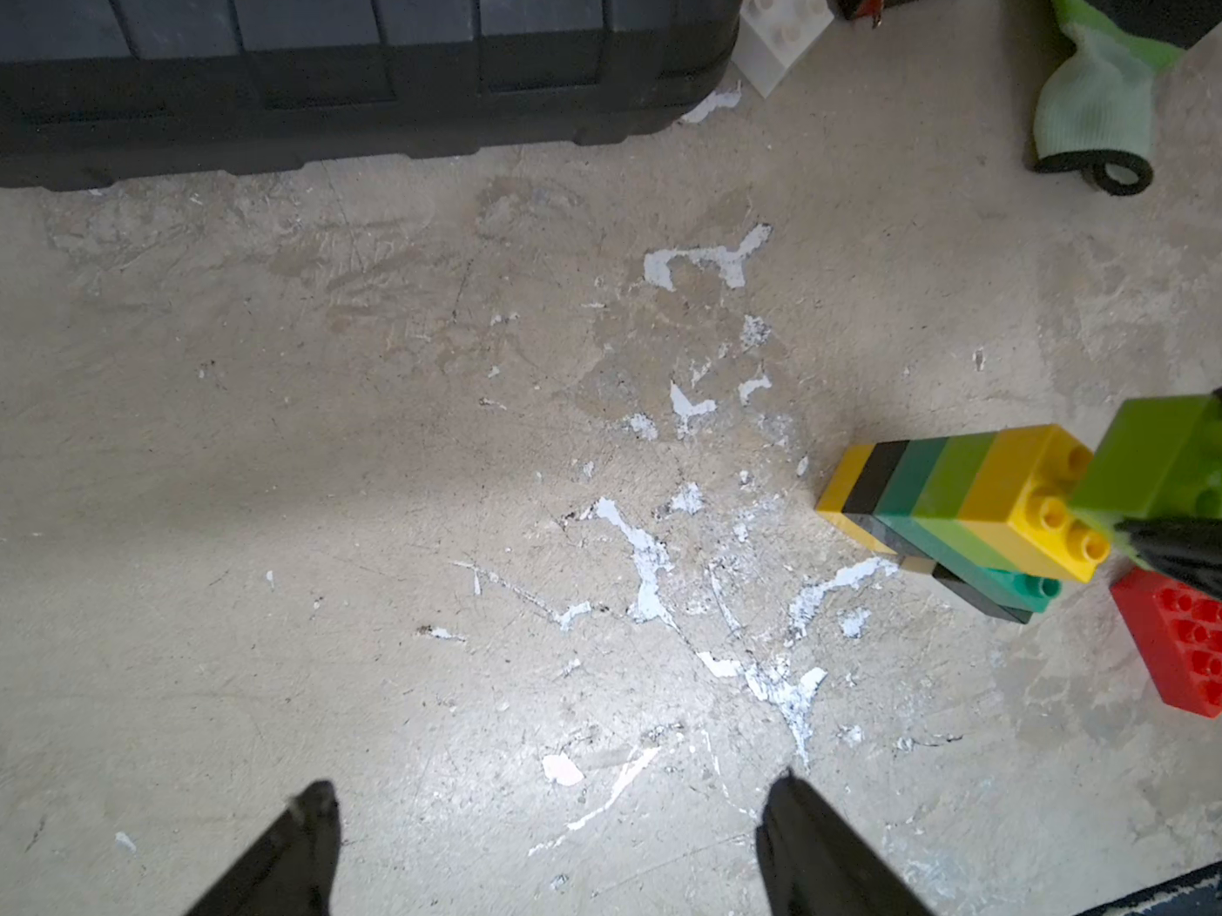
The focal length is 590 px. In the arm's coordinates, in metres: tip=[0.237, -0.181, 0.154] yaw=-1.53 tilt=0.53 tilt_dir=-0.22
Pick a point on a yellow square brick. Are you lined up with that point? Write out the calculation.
Yellow square brick: pixel (1016, 513)
Spot straight below the gripper: (511, 634)
Gap right in the image ~ 0.135 m
Gap up in the image ~ 0.045 m
Image right, in the arm's axes = (cos(yaw), sin(yaw)) = (cos(-1.53), sin(-1.53)) = (0.041, -0.999)
Image up, in the arm's axes = (-sin(yaw), cos(yaw)) = (0.999, 0.041)
Move = gap right * image right + gap up * image up = 0.135 * (0.041, -0.999) + 0.045 * (0.999, 0.041) = (0.050, -0.133) m
New position = tip + move = (0.237, -0.181) + (0.050, -0.133) = (0.287, -0.314) m
Length of the move = sqrt(0.050**2 + (-0.133)**2) = 0.142 m
Lined up (within 0.02 m)? 0.142 >= 0.02, so no
